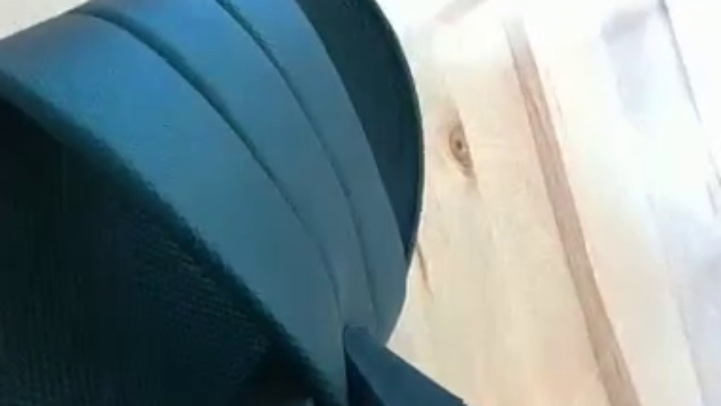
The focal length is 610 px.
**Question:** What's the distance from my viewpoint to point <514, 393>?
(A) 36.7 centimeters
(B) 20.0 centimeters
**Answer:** B

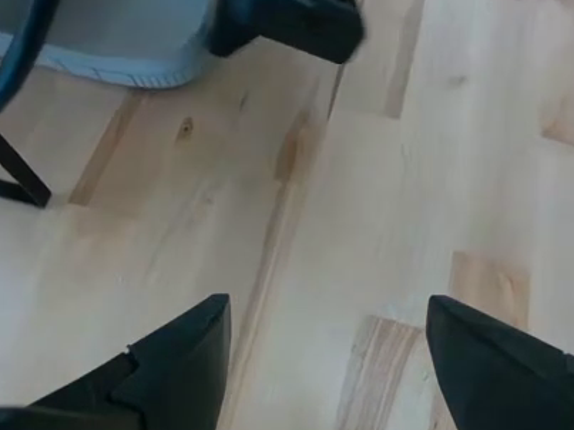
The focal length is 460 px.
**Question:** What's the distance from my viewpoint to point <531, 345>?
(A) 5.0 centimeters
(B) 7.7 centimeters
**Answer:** B

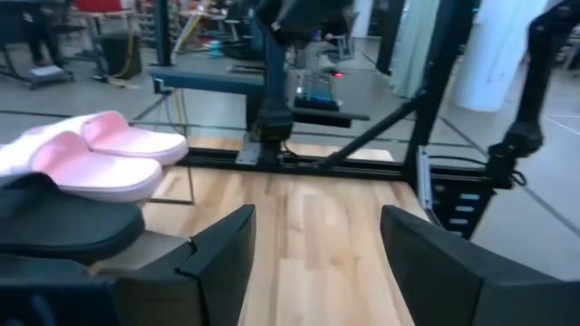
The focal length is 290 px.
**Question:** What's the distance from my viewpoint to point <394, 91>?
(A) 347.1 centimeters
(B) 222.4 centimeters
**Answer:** A

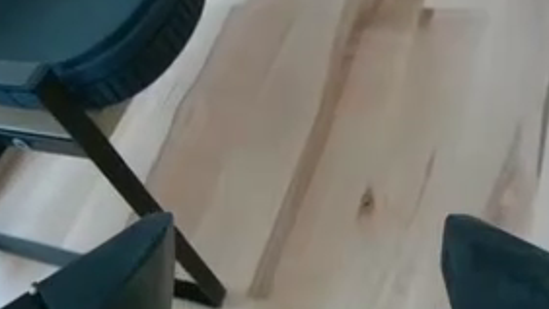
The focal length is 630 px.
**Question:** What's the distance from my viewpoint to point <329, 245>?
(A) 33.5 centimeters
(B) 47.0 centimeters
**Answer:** A

